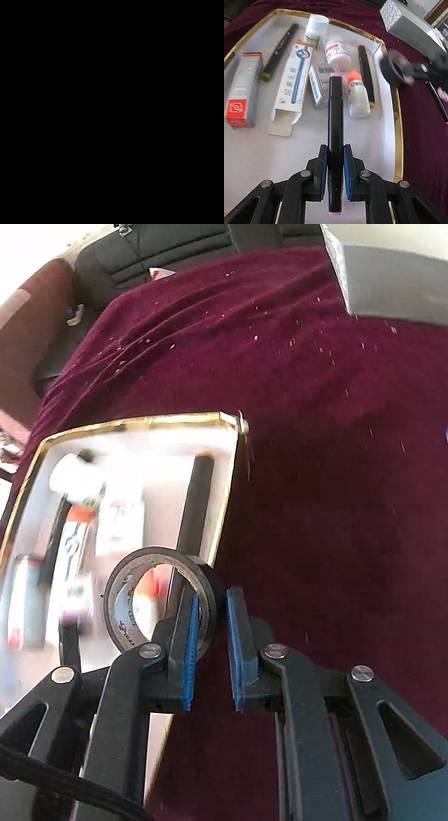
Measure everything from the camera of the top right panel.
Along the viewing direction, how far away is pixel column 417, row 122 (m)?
0.221 metres
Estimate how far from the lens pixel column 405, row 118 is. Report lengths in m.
0.210 metres
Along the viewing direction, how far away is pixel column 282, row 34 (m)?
0.187 metres
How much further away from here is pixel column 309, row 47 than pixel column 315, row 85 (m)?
0.025 metres
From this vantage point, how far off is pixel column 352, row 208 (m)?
0.118 metres
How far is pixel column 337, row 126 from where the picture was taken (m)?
0.112 metres
